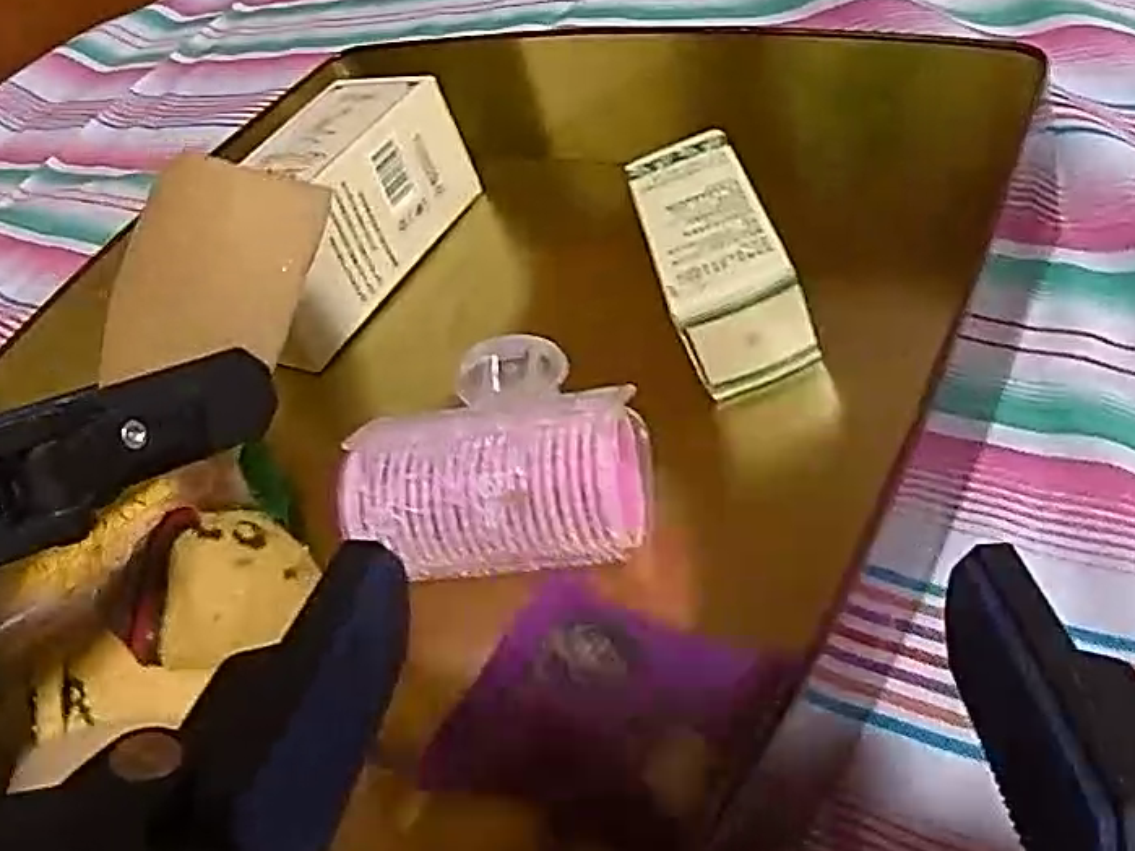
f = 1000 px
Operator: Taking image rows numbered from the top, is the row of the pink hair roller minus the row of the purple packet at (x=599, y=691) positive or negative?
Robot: negative
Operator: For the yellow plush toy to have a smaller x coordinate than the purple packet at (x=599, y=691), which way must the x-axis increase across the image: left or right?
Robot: right
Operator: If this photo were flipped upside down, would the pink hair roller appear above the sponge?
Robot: yes
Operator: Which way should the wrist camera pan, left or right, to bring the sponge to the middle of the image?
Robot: left
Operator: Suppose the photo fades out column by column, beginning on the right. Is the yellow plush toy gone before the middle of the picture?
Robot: no
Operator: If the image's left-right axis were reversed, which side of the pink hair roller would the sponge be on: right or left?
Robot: right
